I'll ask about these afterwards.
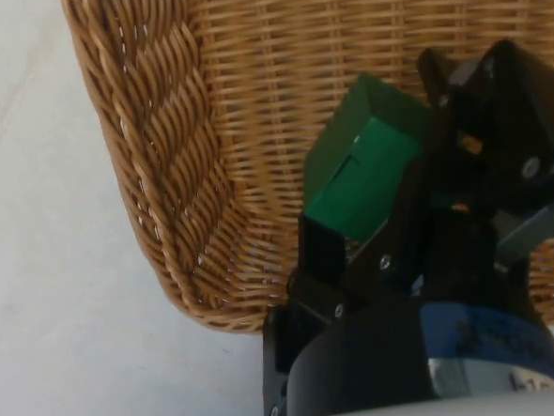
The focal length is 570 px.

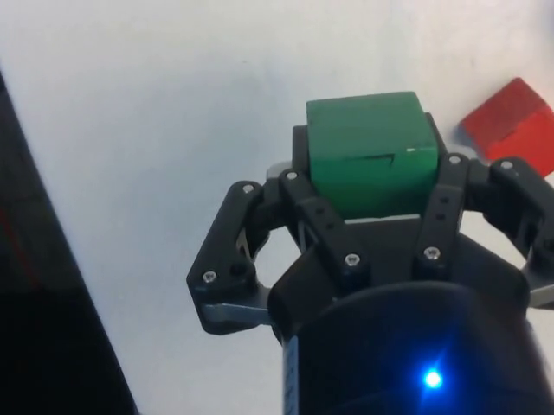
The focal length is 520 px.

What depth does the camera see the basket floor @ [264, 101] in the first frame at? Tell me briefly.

Depth: 26.4 centimetres.

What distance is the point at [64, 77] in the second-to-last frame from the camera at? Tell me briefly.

28.1 centimetres, roughly.

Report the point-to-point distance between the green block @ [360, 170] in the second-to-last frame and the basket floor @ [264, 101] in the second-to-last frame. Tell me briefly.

About 7.0 centimetres, straight-line.

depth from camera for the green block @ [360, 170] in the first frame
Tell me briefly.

About 21.8 centimetres from the camera.

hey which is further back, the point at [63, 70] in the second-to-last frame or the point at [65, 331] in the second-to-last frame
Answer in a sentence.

The point at [65, 331] in the second-to-last frame is farther.

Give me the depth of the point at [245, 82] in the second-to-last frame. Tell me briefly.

Around 26.0 centimetres.

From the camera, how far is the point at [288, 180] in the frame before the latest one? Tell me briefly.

28.5 centimetres.

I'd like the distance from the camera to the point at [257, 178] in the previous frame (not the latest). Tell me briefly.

Around 28.6 centimetres.

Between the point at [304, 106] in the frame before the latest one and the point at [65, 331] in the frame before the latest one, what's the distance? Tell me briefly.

Looks like 22.5 centimetres.

